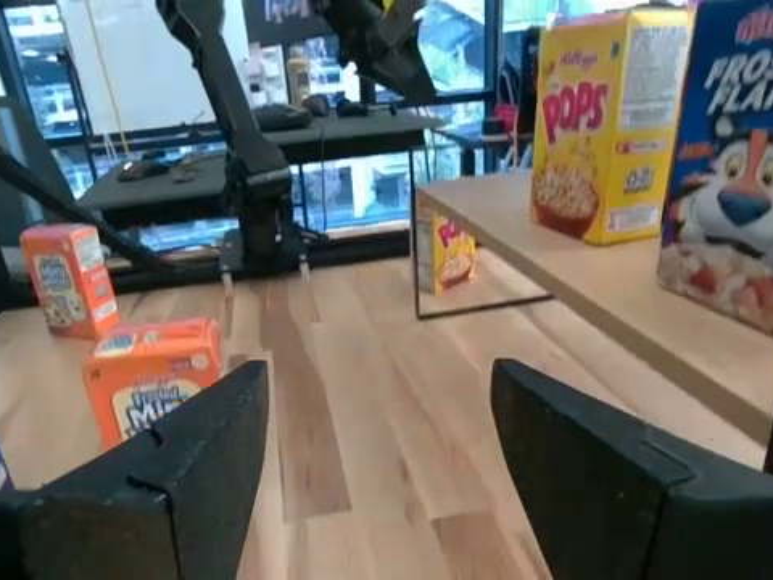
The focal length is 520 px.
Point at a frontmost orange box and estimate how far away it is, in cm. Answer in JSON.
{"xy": [153, 363], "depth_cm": 29.2}
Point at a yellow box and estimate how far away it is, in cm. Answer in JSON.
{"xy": [443, 265], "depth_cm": 61.7}
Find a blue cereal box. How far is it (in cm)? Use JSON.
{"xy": [751, 255], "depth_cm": 20.0}
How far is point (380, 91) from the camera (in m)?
1.48
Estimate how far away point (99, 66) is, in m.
2.98
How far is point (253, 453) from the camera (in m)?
0.09
